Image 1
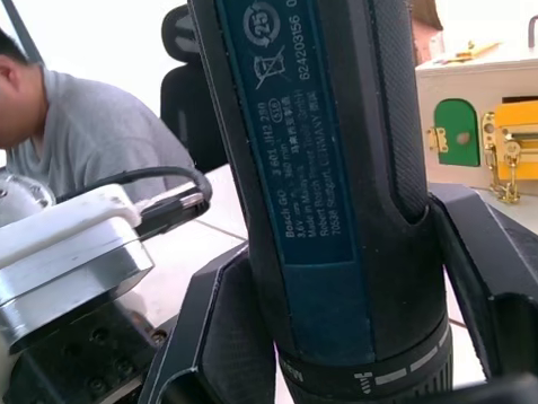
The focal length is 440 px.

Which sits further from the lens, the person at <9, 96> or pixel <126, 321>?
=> the person at <9, 96>
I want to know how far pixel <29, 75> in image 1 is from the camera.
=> 85.4 centimetres
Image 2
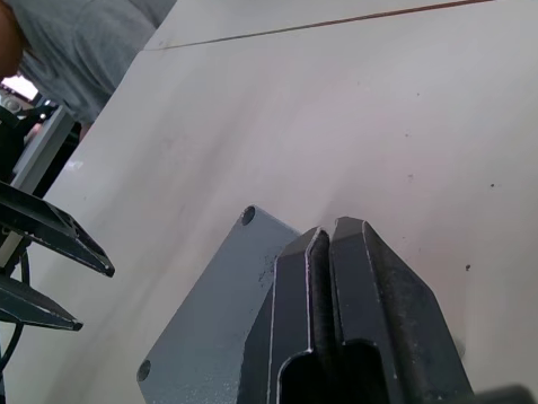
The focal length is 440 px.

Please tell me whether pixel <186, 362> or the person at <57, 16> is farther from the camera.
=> the person at <57, 16>
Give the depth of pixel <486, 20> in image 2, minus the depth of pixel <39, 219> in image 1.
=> 9.0 centimetres
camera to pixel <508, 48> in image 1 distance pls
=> 42.2 centimetres
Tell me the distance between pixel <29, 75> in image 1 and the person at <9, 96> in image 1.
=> 5.5 centimetres
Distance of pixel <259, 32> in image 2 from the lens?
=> 37.1 centimetres
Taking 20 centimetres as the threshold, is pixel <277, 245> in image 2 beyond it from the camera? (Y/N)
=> N
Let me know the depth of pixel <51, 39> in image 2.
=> 90.0 centimetres
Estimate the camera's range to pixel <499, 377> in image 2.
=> 11.3 centimetres
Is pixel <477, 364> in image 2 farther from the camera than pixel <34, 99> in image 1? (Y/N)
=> N
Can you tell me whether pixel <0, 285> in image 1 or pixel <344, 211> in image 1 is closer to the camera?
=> pixel <344, 211> in image 1
